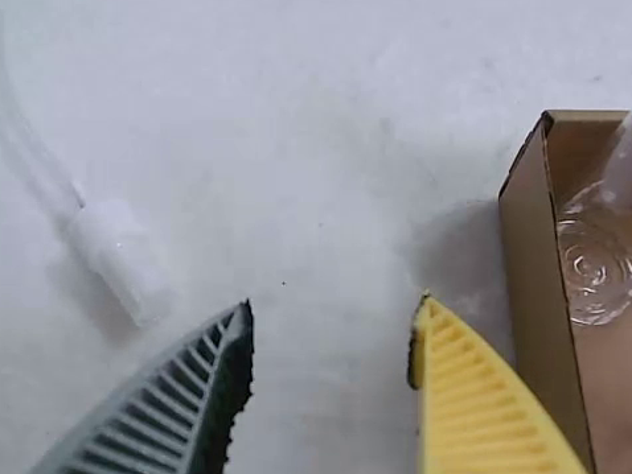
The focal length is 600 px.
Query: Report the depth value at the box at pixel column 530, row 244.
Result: 177 millimeters.
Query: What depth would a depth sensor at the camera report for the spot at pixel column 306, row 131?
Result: 219 millimeters.
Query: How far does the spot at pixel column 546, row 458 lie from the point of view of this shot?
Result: 91 millimeters.
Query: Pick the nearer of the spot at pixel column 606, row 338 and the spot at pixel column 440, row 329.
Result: The spot at pixel column 440, row 329.
